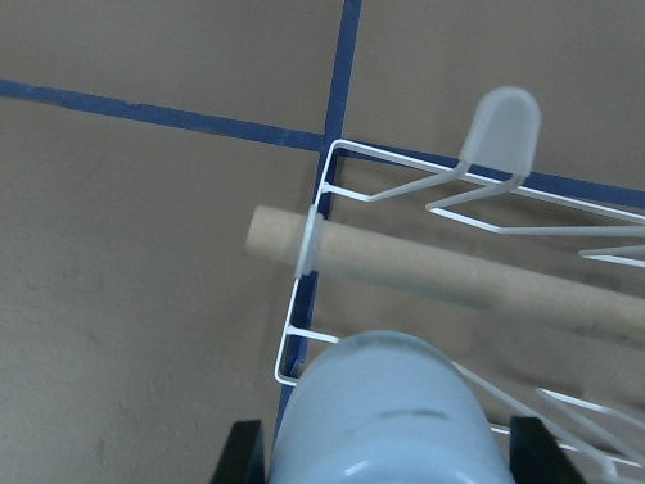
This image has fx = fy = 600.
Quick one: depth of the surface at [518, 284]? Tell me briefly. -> The distance from the camera to the surface at [518, 284] is 6.0 in.
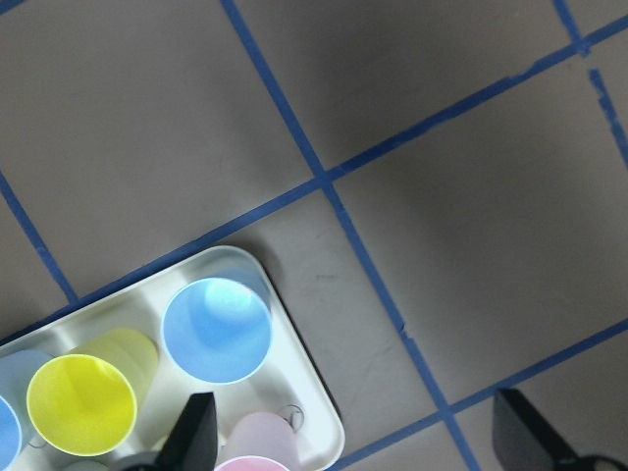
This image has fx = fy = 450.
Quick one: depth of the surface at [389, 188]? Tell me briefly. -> The distance from the camera to the surface at [389, 188] is 15.2 in.
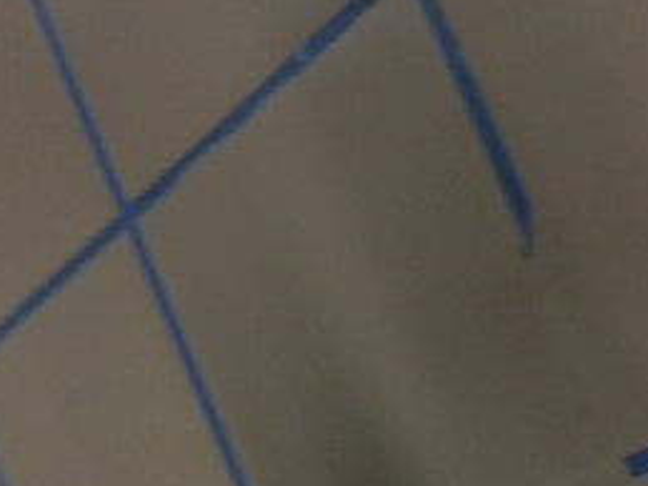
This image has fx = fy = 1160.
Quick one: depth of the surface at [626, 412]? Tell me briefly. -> The distance from the camera to the surface at [626, 412] is 18.4 in.
